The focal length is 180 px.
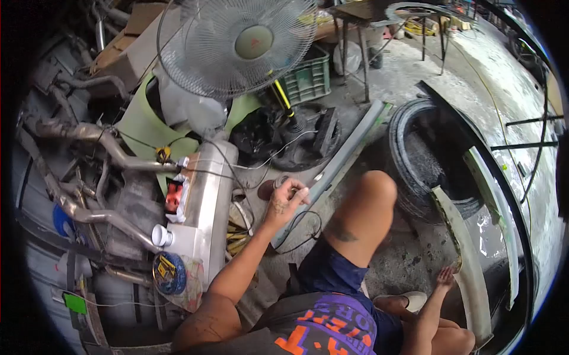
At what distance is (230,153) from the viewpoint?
888 mm

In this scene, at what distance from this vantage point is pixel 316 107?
42.90 inches

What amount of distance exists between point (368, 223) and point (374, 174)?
0.107 meters

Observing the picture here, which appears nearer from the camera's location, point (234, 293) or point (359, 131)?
point (234, 293)

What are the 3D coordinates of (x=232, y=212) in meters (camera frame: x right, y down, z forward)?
(-0.352, 0.213, 1.011)

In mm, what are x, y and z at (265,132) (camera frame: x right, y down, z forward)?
(-150, -238, 950)

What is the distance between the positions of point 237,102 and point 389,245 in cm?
121.8

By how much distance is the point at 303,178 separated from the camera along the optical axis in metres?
0.958

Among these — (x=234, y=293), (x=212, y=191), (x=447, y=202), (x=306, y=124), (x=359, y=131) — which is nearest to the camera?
(x=234, y=293)

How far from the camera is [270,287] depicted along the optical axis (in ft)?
2.601

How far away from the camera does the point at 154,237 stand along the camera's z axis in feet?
1.906

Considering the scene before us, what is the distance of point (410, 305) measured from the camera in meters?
0.486

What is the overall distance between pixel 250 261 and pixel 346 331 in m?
0.267

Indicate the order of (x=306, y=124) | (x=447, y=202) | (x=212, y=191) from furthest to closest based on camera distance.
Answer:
(x=306, y=124), (x=212, y=191), (x=447, y=202)

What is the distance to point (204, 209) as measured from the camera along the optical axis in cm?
72.6

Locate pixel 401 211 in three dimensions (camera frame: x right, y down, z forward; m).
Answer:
(0.495, 0.159, 0.717)

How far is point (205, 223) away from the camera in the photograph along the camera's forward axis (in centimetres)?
69.4

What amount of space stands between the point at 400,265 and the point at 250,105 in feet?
4.178

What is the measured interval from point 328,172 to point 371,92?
2.228ft

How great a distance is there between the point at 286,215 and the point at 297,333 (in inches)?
10.15

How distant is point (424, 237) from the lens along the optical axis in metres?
0.643

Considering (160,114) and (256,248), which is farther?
(160,114)

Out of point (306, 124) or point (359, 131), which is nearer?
point (359, 131)
